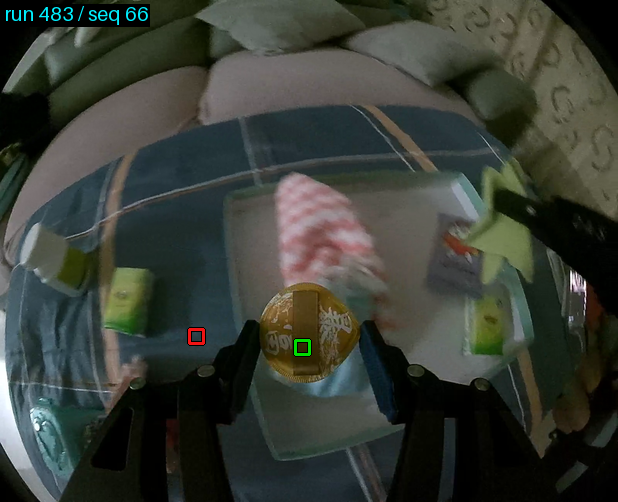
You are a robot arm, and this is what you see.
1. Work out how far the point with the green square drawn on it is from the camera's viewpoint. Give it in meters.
0.108
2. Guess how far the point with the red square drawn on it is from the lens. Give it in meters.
0.186
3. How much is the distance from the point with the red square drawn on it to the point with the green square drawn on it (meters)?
0.125
